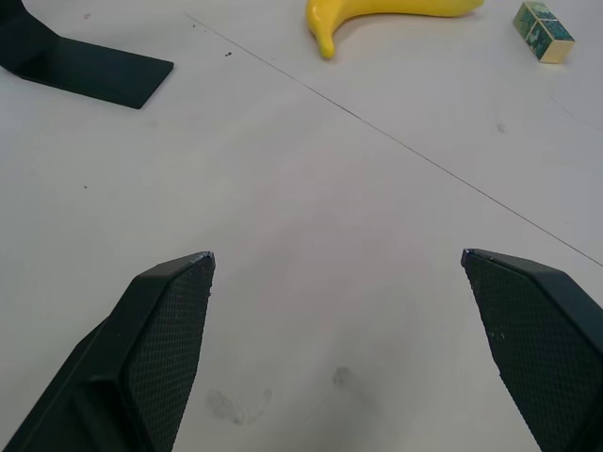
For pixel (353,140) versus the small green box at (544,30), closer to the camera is pixel (353,140).
